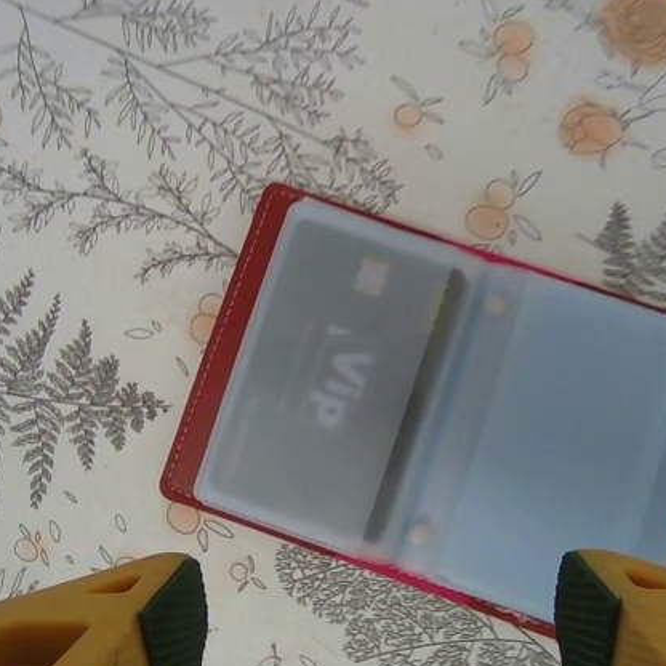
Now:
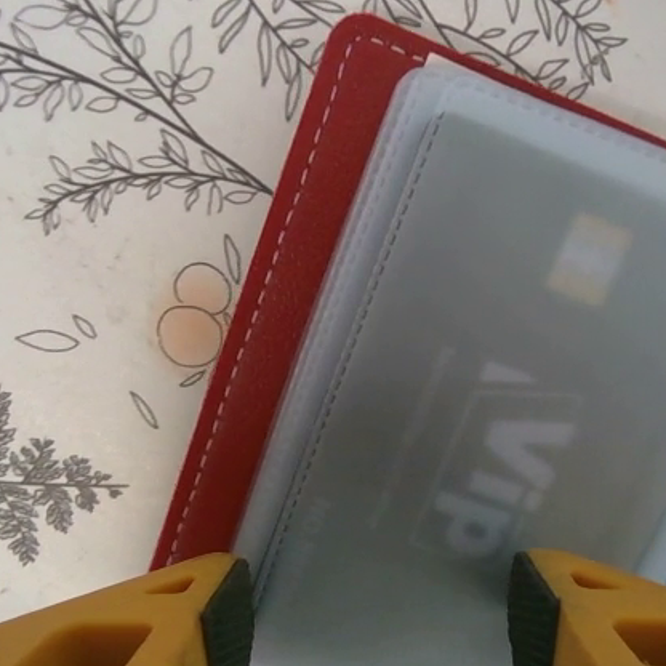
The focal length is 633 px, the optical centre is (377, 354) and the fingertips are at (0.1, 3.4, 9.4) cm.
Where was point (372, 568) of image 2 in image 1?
[285, 431]
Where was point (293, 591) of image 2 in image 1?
[241, 448]
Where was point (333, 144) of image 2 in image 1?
[263, 237]
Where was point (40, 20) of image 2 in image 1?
[147, 193]
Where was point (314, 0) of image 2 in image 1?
[264, 178]
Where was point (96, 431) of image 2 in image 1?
[158, 378]
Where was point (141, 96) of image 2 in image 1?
[188, 222]
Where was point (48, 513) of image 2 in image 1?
[132, 422]
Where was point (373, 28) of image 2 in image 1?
[281, 187]
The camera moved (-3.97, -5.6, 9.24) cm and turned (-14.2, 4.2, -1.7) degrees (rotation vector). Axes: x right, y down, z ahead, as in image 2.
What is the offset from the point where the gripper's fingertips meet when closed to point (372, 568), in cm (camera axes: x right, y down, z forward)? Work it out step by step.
Match in image 1: (285, 431)
Lens distortion: small
Corrected for the turn = (285, 431) rotated by (14.2, -4.2, 1.7) degrees = (237, 270)
Disparity in y = 270 - 568 = -298 px
Pixels from centre = 270 - 354 = -84 px
Depth = (focal length * move down - pixels from centre * move ahead) / disparity = (633 * (-5.6) - (-84) * 9.24) / (-298) = (-3544.8 - (-776.16)) / (-298) = -2768.64 / (-298) = 9.3 cm
Right of the camera = (x - centre x) * depth / focal length = (372 - 377) * 9.3 / 633 = -0.1 cm
Down from the camera = (y - centre y) * depth / focal length = (568 - 354) * 9.3 / 633 = 3.1 cm
Offset = (right, down, depth) - fingertips = (-0.1, 3.1, 9.3) - (0.1, 3.4, 9.4) = (-0.2, -0.3, -0.1) cm
Would the fingertips close on that exact spot? yes
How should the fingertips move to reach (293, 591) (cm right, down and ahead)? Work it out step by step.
Match in image 1: (241, 448)
Lens distortion: small
Corrected for the turn = (241, 448) rotated by (14.2, -4.2, 1.7) degrees = (192, 286)
Disparity in y = 286 - 591 = -305 px
Pixels from centre = 286 - 354 = -68 px
Depth = (focal length * move down - pixels from centre * move ahead) / disparity = (633 * (-5.6) - (-68) * 9.24) / (-305) = (-3544.8 - (-628.32)) / (-305) = -2916.48 / (-305) = 9.6 cm
Right of the camera = (x - centre x) * depth / focal length = (293 - 377) * 9.6 / 633 = -1.3 cm
Down from the camera = (y - centre y) * depth / focal length = (591 - 354) * 9.6 / 633 = 3.6 cm
Offset = (right, down, depth) - fingertips = (-1.3, 3.6, 9.6) - (0.1, 3.4, 9.4) = (-1.4, 0.2, 0.2) cm
Would the fingertips close on that exact spot? yes
